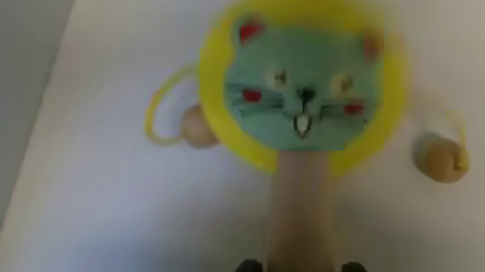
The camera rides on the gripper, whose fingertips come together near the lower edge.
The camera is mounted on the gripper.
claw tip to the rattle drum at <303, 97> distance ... 41 mm
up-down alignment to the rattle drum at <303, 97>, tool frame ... 35 mm up
